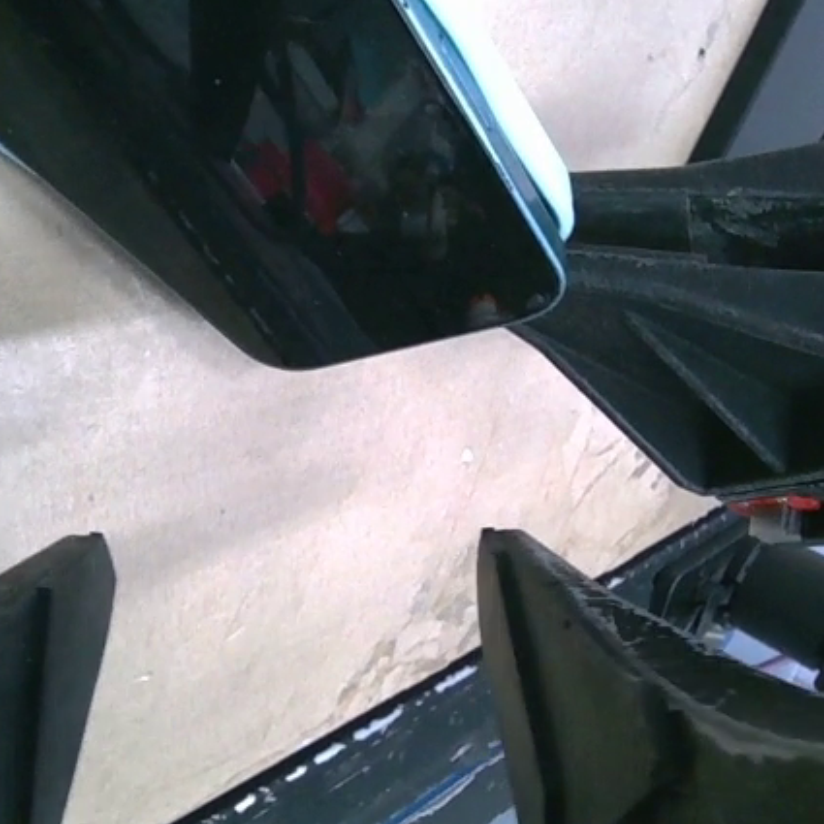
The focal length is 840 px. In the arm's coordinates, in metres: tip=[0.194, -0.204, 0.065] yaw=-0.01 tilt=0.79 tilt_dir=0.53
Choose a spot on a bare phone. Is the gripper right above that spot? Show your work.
Bare phone: at (301, 94)
Where the gripper would land: (137, 432)
Offset right in the image ~ 0.012 m
Offset up in the image ~ 0.075 m
Image right, in the arm's axes = (cos(yaw), sin(yaw)) = (cos(-0.01), sin(-0.01)) = (1.000, -0.010)
Image up, in the arm's axes = (-sin(yaw), cos(yaw)) = (0.010, 1.000)
Move = offset right * image right + offset up * image up = 0.012 * (1.000, -0.010) + 0.075 * (0.010, 1.000) = (0.013, 0.075) m
New position = tip + move = (0.194, -0.204) + (0.013, 0.075) = (0.207, -0.129) m
Length of the move = sqrt(0.013**2 + 0.075**2) = 0.076 m
Lined up (within 0.02 m)? 0.076 >= 0.02, so no
